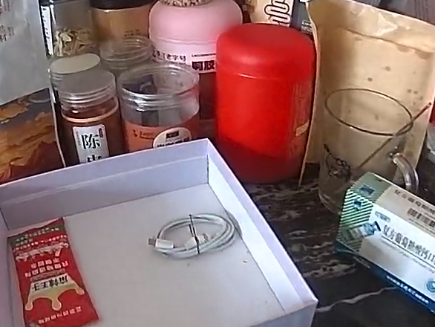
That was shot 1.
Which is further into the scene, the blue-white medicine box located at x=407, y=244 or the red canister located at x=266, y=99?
The red canister.

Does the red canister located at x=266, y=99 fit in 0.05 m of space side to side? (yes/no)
No.

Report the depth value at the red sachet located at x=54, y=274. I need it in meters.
0.392 m.

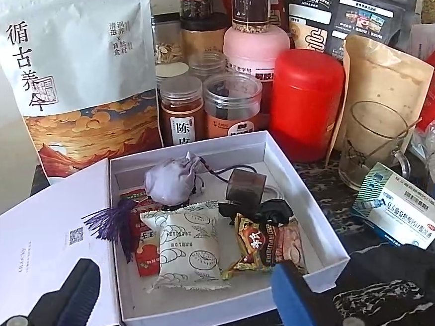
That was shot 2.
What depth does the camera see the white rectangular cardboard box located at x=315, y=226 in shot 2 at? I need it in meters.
0.323 m.

